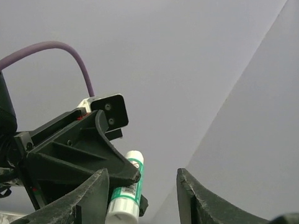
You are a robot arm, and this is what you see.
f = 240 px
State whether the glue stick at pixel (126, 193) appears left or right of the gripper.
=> left
